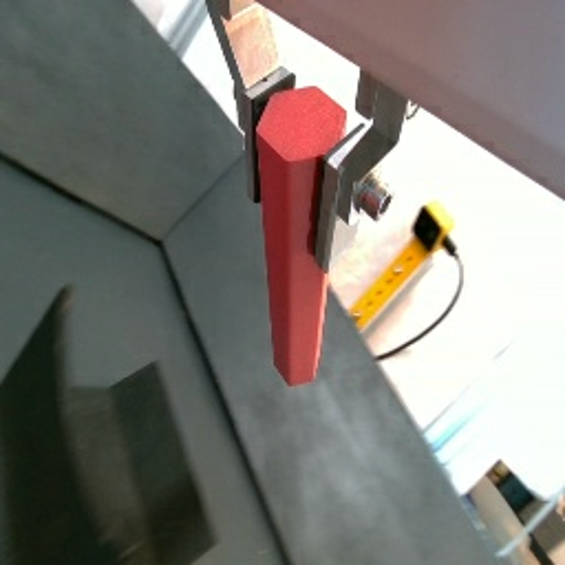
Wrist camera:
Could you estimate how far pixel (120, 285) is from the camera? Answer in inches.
14.9
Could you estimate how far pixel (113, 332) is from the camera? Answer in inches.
13.0
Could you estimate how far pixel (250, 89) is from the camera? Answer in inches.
4.9
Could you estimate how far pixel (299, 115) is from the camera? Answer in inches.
4.9
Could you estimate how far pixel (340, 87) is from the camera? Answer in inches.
26.3
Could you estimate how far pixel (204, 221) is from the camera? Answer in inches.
21.0
